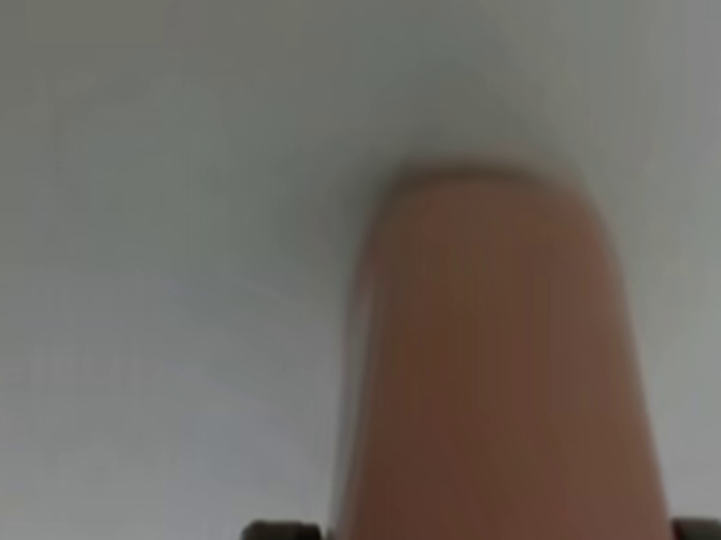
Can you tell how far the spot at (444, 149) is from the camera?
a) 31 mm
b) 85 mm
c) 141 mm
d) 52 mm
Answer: c
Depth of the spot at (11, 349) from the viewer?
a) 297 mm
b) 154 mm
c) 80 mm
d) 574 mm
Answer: b
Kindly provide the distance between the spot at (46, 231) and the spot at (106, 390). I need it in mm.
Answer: 21 mm
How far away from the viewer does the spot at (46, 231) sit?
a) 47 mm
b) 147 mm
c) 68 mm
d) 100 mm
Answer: b
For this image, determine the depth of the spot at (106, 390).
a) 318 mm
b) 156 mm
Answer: b
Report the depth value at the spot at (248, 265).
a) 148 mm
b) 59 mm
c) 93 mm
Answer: a
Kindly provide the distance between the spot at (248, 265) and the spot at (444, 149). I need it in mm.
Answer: 26 mm
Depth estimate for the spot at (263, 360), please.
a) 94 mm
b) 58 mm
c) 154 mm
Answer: c
